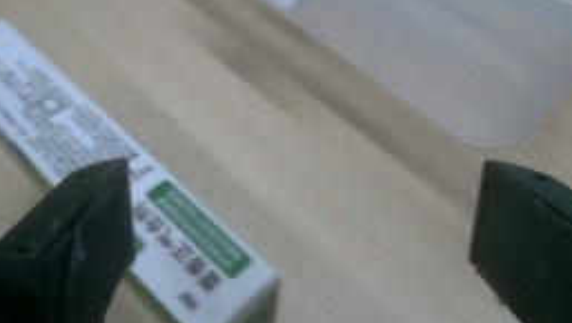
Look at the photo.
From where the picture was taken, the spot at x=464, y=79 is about 24 centimetres away.
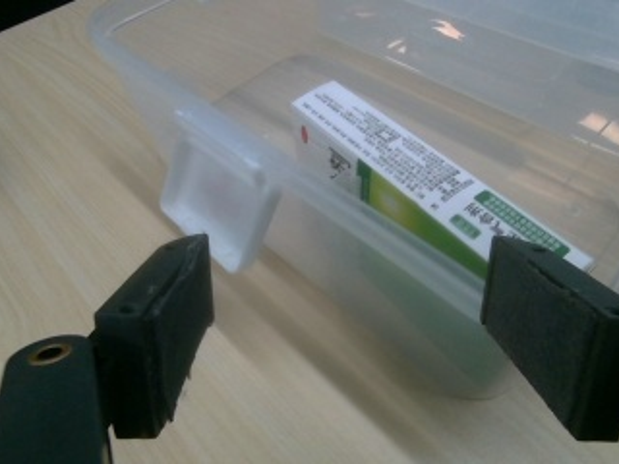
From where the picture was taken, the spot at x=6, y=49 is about 47 centimetres away.
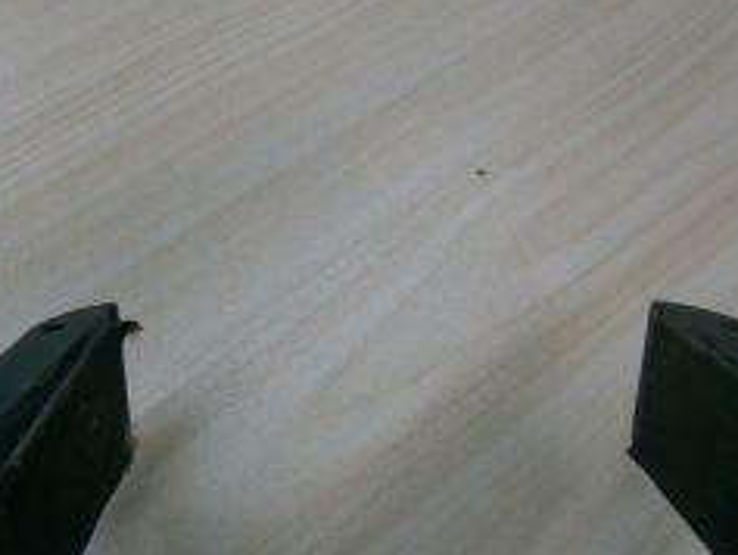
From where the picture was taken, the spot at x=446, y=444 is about 11 centimetres away.
